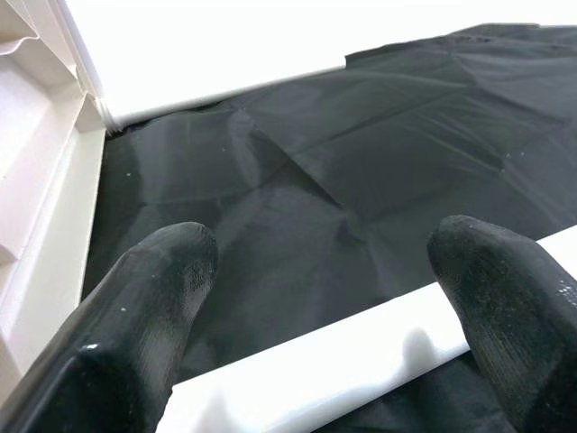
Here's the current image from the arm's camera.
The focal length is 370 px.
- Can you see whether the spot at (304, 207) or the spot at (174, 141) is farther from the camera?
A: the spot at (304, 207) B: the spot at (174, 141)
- B
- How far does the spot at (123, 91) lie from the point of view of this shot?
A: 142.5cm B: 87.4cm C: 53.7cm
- C
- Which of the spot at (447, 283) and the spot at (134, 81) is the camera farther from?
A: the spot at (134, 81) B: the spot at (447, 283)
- A
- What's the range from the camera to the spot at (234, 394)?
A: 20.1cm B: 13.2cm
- B
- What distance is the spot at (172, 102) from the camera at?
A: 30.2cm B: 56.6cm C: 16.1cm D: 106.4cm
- B
